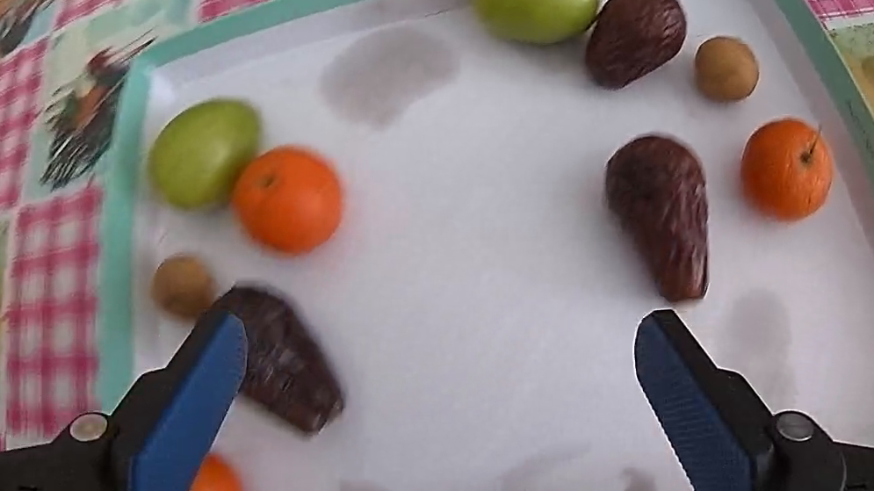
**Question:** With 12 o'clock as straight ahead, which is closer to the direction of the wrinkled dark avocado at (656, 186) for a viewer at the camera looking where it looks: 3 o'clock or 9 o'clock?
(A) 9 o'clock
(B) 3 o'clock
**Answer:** B

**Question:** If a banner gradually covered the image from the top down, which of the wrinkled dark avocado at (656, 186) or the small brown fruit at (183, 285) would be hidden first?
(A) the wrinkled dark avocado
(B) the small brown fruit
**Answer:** A

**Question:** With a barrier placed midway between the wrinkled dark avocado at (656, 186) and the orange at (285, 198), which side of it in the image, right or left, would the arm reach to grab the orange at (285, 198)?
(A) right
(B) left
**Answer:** B

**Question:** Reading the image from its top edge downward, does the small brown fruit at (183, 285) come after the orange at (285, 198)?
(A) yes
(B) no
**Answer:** A

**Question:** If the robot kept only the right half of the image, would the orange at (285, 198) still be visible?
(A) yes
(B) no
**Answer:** B

